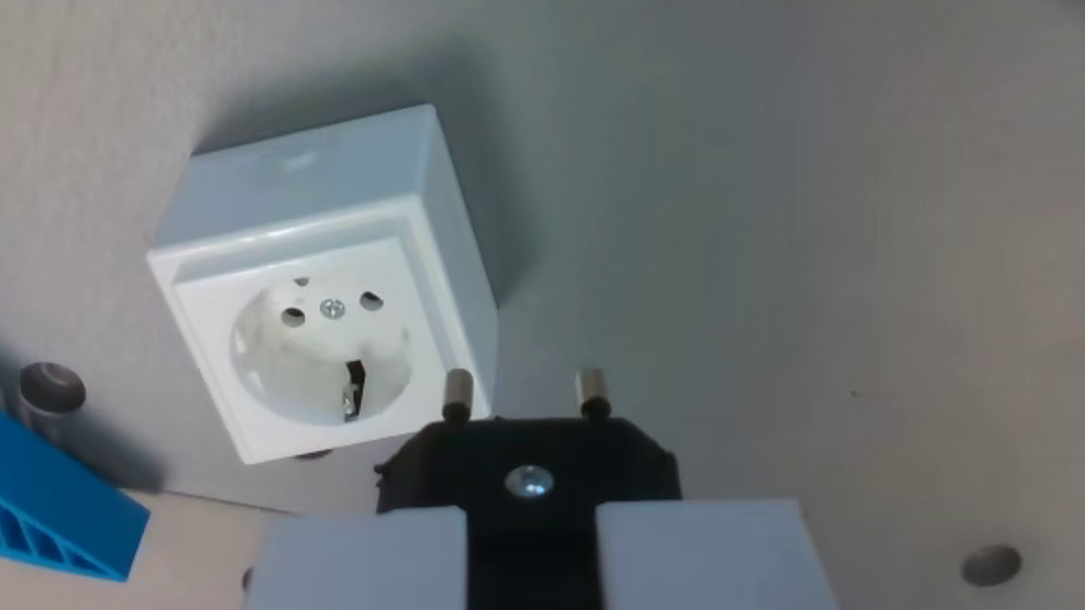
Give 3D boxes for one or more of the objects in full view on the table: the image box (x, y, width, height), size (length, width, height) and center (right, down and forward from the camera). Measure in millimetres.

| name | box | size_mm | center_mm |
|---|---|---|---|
| white power socket | [148, 105, 350, 357] | [62, 60, 51] | [-47, -7, 268] |

